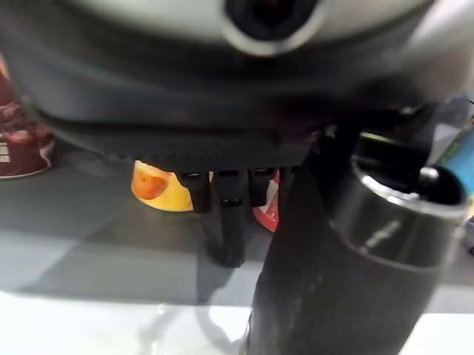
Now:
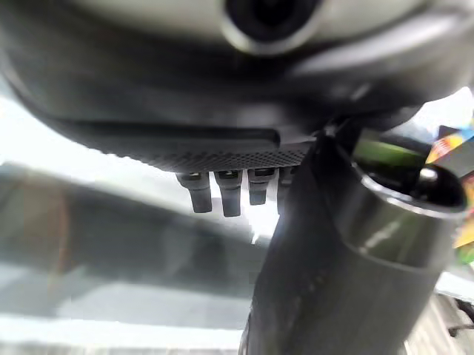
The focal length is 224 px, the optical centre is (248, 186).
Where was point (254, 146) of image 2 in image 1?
on the gripper
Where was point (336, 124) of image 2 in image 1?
on the gripper
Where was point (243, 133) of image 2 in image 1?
on the gripper
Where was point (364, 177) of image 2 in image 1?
on the gripper
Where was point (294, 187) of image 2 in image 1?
on the gripper
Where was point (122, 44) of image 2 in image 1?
on the gripper
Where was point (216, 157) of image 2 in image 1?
on the gripper
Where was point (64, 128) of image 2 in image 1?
on the gripper
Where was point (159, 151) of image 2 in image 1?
on the gripper
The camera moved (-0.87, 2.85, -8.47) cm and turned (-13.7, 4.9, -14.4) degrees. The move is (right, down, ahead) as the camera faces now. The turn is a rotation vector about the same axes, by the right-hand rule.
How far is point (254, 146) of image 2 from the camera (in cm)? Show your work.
In image 1: it moves with the camera, so can't triangulate
Depth ≈ 6.8 cm
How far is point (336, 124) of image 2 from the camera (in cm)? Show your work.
In image 1: it moves with the camera, so can't triangulate
Depth ≈ 6.2 cm
